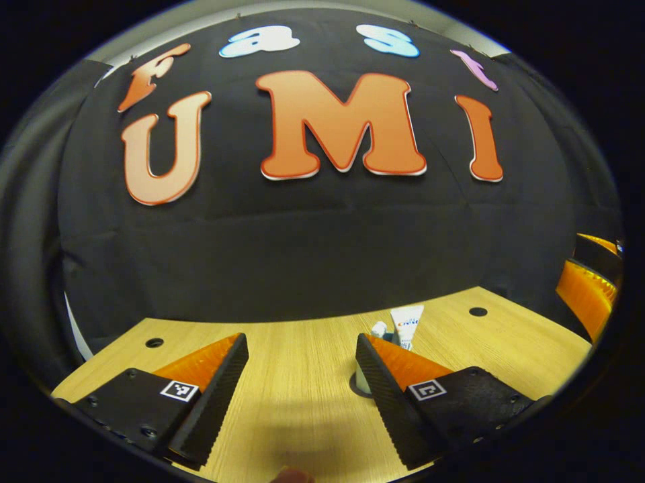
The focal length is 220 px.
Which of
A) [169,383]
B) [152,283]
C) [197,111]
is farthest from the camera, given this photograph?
[152,283]

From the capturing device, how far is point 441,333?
44.1cm

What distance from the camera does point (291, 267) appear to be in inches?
17.54

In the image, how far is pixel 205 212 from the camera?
1.291ft

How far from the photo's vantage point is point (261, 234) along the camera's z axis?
1.373 feet

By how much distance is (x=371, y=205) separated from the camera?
0.425m

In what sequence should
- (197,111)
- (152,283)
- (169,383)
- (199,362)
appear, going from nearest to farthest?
(169,383) < (199,362) < (197,111) < (152,283)

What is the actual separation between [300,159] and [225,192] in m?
0.166

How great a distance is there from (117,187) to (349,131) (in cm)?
58.6

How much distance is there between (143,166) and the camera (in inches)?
13.54

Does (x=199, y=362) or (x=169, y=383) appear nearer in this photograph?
(x=169, y=383)

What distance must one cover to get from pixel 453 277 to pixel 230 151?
646 millimetres

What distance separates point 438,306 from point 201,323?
68.2 centimetres

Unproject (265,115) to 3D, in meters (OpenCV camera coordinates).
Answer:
(-0.107, -0.294, 0.355)

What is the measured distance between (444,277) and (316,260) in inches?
13.86

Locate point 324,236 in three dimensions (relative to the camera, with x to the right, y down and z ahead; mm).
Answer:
(5, -12, 433)

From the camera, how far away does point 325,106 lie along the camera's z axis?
361 millimetres

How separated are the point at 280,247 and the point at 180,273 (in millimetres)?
259

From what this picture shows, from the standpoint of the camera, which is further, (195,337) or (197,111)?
(195,337)

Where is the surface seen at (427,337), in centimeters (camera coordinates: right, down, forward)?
(26.7, 26.3, 43.4)

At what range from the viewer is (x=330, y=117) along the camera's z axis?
1.205 feet

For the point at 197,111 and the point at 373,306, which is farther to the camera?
the point at 373,306

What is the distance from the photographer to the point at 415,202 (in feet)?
1.427
